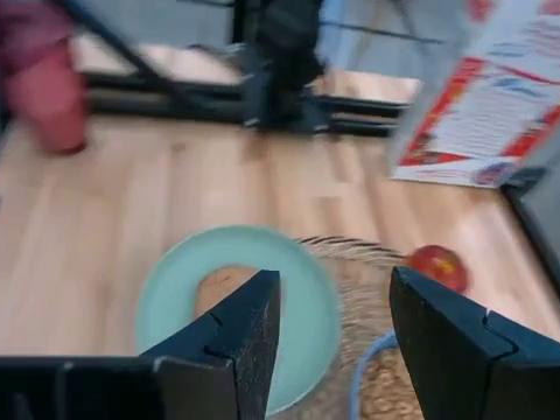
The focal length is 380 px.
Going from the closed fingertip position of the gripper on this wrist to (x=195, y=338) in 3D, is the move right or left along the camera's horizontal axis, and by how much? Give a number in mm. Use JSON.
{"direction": "left", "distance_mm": 32}

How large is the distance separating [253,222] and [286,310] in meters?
0.127

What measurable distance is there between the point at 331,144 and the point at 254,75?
0.162 m

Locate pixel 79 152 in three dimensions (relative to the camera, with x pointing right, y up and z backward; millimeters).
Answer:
(-251, 73, -492)

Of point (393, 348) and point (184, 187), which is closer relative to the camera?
point (393, 348)

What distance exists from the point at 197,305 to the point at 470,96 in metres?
0.402

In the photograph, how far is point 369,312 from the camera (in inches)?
17.03

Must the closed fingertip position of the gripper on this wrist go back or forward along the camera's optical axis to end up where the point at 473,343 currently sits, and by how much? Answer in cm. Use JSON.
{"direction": "back", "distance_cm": 4.5}

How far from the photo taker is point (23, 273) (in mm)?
391

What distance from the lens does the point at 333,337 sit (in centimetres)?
37.5

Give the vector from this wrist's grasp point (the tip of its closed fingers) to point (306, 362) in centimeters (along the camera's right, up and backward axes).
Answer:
(0.8, -12.9, -25.9)

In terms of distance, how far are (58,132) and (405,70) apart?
7.725 ft

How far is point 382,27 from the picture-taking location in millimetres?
2673

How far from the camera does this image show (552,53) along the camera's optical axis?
1.324 feet

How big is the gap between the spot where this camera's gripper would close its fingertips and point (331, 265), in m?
0.359

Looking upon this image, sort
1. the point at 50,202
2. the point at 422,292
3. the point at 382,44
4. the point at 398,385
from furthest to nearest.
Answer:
1. the point at 382,44
2. the point at 50,202
3. the point at 398,385
4. the point at 422,292

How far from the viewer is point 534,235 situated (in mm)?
549

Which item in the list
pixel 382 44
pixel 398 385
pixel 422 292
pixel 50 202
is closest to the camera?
pixel 422 292

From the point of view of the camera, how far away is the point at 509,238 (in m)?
0.552

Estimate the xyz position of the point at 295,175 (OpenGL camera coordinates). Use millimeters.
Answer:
(23, 49, -542)

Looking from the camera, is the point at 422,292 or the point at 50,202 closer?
the point at 422,292

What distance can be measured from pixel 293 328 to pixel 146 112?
1.187 feet

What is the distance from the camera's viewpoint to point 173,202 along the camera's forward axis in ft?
1.559

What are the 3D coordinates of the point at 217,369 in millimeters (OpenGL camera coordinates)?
(-9, -22, -53)

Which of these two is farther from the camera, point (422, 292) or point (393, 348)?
point (393, 348)

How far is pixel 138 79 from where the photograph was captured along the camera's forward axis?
0.556 metres

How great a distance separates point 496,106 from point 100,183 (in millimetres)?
502
